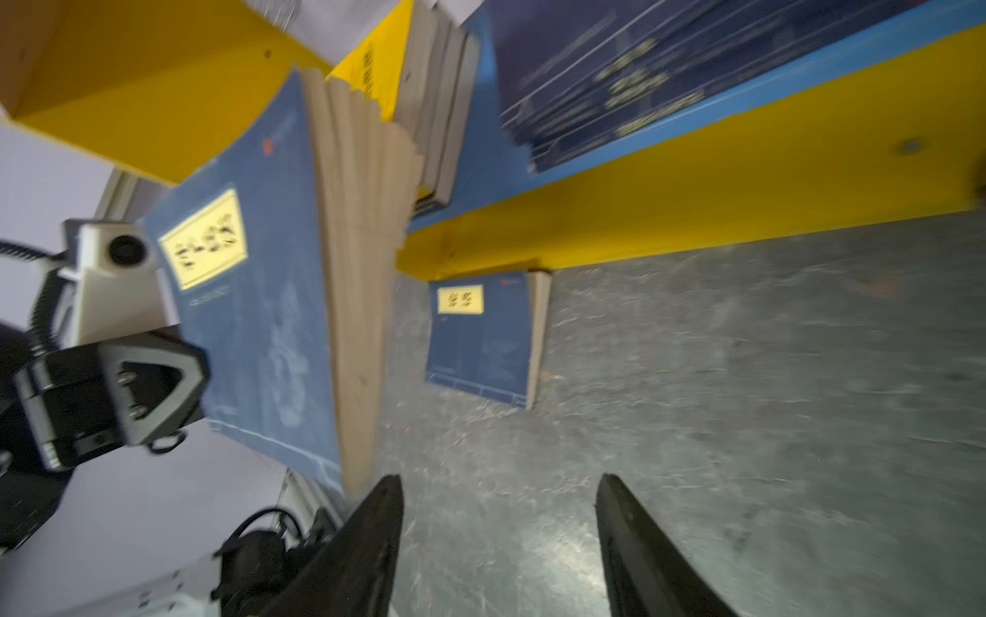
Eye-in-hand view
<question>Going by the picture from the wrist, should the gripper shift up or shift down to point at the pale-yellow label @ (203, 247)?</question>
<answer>up</answer>
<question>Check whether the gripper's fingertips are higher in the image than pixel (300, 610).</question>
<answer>yes</answer>
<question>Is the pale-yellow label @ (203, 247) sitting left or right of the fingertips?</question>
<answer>left</answer>
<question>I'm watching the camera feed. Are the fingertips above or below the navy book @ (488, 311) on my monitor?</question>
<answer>below</answer>
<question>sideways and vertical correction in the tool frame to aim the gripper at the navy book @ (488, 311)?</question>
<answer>left 1.1 cm, down 10.0 cm</answer>
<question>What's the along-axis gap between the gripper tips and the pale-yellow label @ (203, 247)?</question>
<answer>10.9 cm</answer>
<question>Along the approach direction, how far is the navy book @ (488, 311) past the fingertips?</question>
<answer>28.5 cm</answer>
